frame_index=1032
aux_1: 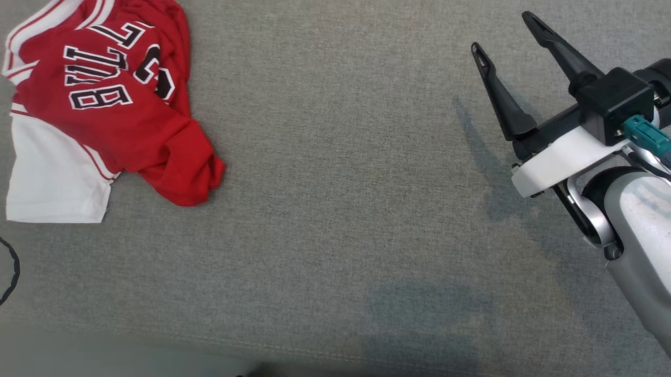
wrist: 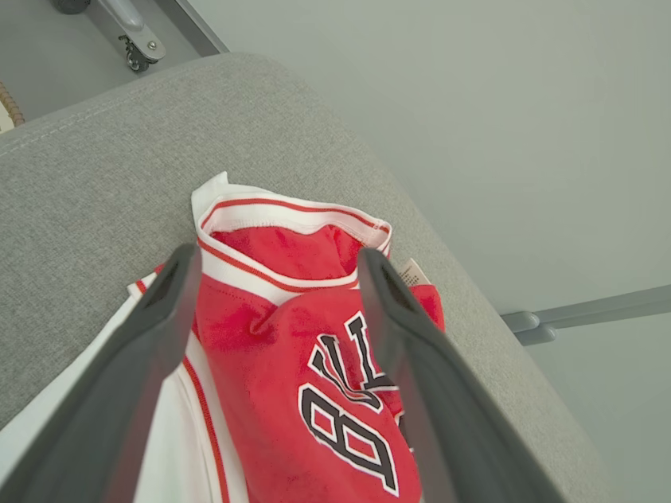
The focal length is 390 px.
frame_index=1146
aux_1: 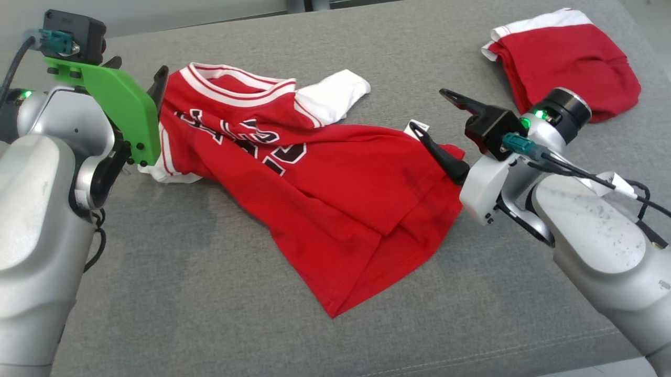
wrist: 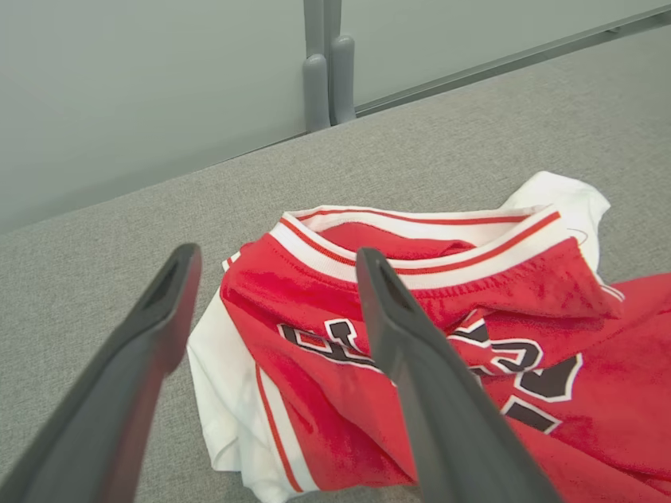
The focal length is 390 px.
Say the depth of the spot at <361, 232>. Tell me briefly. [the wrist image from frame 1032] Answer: Depth: 23.6 centimetres.
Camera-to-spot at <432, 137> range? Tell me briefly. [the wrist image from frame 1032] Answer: It's 63.7 centimetres away.
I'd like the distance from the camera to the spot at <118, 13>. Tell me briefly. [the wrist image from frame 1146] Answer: Somewhere near 40.1 centimetres.
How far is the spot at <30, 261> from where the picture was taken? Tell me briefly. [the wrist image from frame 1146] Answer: The spot at <30, 261> sits about 26.9 centimetres away.
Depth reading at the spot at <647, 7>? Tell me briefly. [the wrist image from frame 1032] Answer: The camera is 44.6 centimetres from the spot at <647, 7>.
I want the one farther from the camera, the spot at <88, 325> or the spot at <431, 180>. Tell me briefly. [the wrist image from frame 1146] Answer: The spot at <431, 180> is farther.
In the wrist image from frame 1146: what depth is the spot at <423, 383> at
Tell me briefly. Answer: 7.2 centimetres.
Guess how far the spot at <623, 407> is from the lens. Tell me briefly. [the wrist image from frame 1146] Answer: 22.3 centimetres.
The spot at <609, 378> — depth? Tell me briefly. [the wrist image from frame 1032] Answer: Estimated at 82.0 centimetres.
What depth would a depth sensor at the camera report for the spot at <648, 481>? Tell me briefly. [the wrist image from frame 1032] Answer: Looks like 96.7 centimetres.
